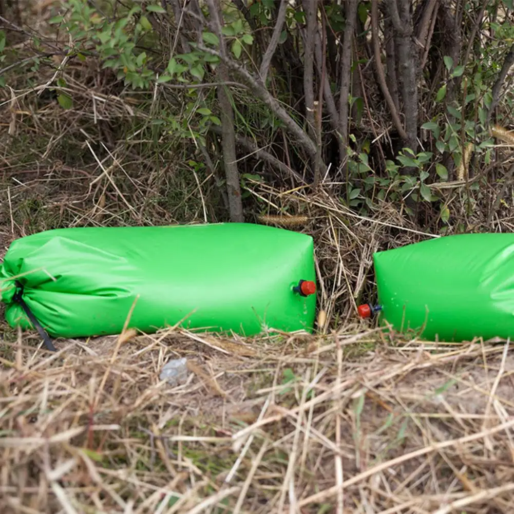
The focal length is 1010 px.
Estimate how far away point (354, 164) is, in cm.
256.3
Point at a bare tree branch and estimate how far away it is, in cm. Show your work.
Location: (267, 101)
Edge pixels: (201, 44), (316, 152)
Size in pixels = sqrt((316 - 201)^2 + (152 - 44)^2) = 158 px
Physical size ≈ 37.8 cm
Distance = focal length * physical size / size in pixels = 1010 * 37.8 / 158 = 241.6 cm
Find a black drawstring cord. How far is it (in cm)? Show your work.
Location: (33, 318)
Edge pixels: (16, 283), (53, 351)
Size in pixels = sqrt((53 - 16)^2 + (351 - 283)^2) = 77 px
Physical size ≈ 17.4 cm
Distance = focal length * physical size / size in pixels = 1010 * 17.4 / 77 = 228.2 cm
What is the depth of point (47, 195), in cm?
288.7
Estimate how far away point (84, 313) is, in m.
2.232
